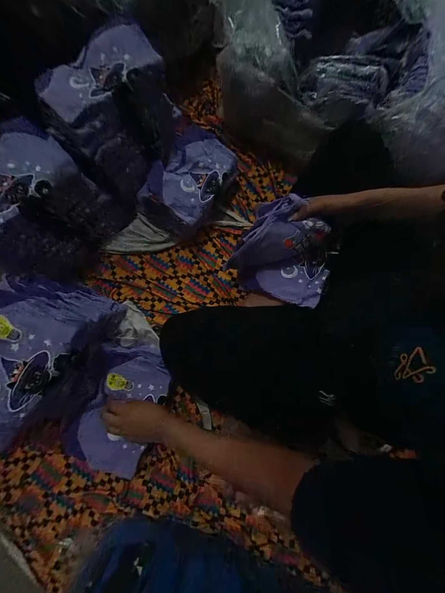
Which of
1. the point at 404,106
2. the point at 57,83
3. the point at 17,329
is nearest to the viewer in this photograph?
the point at 17,329

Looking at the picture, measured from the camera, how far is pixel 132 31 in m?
0.385

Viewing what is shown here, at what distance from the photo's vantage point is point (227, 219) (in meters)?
0.589

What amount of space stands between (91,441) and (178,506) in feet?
0.771

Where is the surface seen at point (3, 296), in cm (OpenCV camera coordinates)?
(-34.6, 0.1, 35.0)

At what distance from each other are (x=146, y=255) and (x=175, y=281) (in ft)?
0.342

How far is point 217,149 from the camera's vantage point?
0.532 meters

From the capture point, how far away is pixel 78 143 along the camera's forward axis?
41.1 cm

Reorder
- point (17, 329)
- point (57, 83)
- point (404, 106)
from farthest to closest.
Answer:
point (404, 106) > point (57, 83) > point (17, 329)

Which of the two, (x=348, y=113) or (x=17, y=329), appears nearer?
(x=17, y=329)

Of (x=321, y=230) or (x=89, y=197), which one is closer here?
(x=321, y=230)

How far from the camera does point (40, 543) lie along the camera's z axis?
1.515 ft

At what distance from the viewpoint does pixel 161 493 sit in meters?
0.483

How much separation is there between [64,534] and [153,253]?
642 mm

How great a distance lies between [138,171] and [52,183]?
0.574 feet

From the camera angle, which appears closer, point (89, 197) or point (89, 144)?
point (89, 144)

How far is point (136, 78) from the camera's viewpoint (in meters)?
0.409

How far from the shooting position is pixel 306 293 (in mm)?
453

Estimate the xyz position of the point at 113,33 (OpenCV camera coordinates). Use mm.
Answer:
(-194, -468, 393)

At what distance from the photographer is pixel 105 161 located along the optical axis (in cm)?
45.4

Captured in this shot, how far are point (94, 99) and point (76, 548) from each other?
2.888 ft

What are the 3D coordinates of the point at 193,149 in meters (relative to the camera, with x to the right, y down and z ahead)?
(-0.067, -0.336, 0.507)

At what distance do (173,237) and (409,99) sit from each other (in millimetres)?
576
